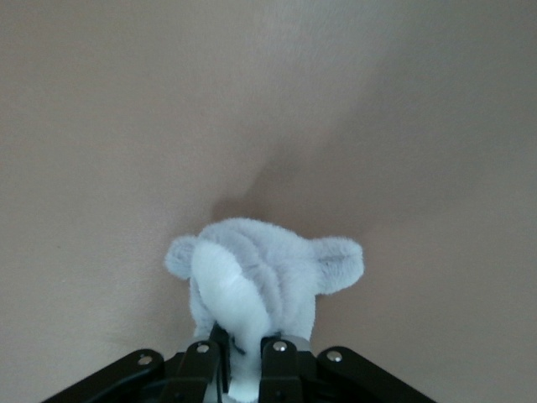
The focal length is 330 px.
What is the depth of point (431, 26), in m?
0.192
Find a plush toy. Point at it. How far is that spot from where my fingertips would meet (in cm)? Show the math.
Where the fingertips would meet: pixel (249, 321), depth ≈ 16.4 cm
Plush toy: pixel (256, 274), depth ≈ 14.1 cm
Ahead = object depth - fingertip depth = 14.1 - 16.4 = -2.3 cm
Right of the fingertips ≈ 0.5 cm
Down from the fingertips ≈ -2.9 cm
Straight-line distance = sqrt(ahead^2 + right^2 + down^2) = sqrt((-2.3)^2 + 0.5^2 + (-2.9)^2) = 3.7 cm
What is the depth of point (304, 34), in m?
0.196
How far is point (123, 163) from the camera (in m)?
0.212
